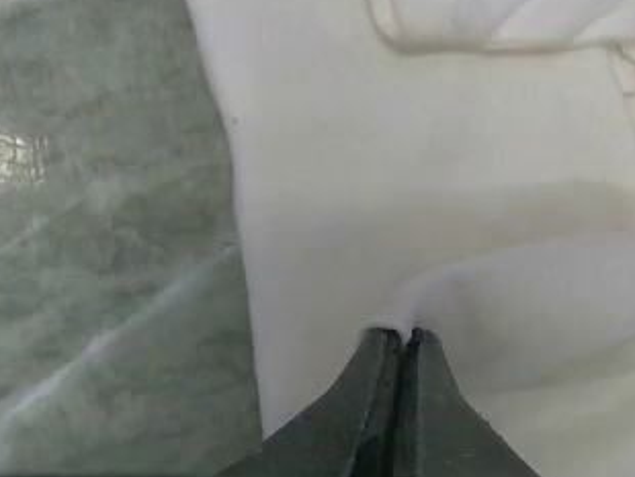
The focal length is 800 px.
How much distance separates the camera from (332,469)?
0.083 metres

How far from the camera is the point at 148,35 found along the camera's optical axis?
0.623ft

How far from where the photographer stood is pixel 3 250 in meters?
0.182

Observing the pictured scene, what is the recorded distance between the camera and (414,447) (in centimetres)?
8.9

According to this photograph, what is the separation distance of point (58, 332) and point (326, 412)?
0.102 meters

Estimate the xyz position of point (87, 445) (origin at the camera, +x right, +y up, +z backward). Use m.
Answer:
(-0.051, -0.046, -0.187)

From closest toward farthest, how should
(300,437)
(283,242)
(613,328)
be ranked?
(300,437) < (613,328) < (283,242)

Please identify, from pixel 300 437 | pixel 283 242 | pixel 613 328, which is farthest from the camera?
pixel 283 242

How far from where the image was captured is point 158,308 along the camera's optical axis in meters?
0.191

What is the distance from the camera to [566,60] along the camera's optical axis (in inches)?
8.15

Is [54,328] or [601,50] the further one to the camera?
[601,50]

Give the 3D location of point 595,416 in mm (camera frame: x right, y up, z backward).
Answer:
(71, -46, -196)

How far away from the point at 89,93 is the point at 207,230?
0.040 m

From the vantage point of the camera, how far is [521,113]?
0.205 metres

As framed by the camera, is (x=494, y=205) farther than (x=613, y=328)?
Yes

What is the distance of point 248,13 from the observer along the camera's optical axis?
19.4 cm

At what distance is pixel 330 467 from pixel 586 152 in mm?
152

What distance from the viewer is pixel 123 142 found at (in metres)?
0.189

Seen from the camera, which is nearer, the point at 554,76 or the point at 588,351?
the point at 588,351

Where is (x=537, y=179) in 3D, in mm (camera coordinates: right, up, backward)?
(58, 16, -207)

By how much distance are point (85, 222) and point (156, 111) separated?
1.16 inches

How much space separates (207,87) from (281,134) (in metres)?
0.020

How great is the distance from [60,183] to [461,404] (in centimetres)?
11.6
